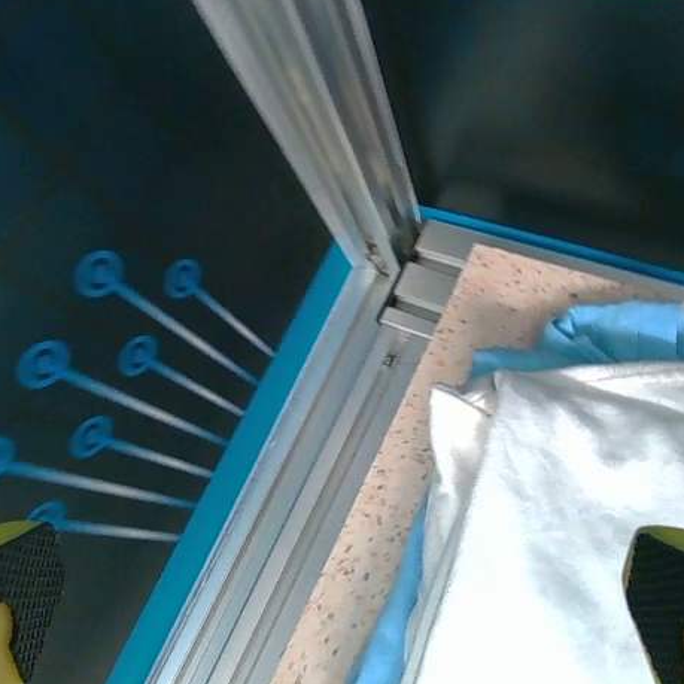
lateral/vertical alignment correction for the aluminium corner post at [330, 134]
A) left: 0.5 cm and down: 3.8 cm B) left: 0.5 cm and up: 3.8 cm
B
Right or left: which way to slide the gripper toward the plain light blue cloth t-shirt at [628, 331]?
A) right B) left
A
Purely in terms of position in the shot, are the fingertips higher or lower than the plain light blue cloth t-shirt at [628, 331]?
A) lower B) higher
A
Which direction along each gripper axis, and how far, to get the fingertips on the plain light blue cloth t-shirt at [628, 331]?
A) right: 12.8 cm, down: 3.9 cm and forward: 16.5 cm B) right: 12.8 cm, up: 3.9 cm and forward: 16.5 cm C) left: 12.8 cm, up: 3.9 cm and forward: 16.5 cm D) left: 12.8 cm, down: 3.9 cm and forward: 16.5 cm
A
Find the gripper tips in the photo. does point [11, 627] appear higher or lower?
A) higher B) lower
B
